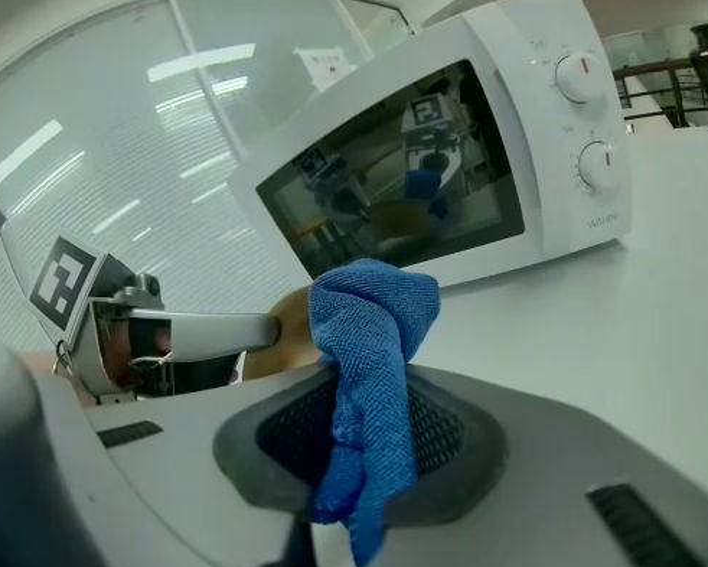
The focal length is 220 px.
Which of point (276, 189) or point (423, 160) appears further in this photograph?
point (276, 189)

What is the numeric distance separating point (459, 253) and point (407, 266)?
0.192 feet

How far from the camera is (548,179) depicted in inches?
4.77

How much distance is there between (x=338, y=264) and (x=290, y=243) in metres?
0.070

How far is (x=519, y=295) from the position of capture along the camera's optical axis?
181 mm

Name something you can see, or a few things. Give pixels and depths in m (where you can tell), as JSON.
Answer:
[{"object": "blue cloth", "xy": [368, 344], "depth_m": 0.093}, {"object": "bowl", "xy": [289, 319]}]

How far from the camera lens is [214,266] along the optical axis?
726 millimetres

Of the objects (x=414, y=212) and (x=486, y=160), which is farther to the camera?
(x=414, y=212)

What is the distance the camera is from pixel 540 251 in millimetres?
169

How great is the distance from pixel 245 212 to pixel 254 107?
79.0 cm

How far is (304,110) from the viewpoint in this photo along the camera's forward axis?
16.7 cm

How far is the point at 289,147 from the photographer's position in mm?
197

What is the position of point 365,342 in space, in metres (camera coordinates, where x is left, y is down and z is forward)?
(-0.005, 0.025, 0.093)

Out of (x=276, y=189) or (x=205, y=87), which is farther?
(x=205, y=87)

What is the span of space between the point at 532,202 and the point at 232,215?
34.14 inches

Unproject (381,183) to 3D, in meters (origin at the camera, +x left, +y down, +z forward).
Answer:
(-0.026, -0.095, 0.194)

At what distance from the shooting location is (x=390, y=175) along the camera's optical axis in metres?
0.186

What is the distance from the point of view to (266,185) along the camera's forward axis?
234mm
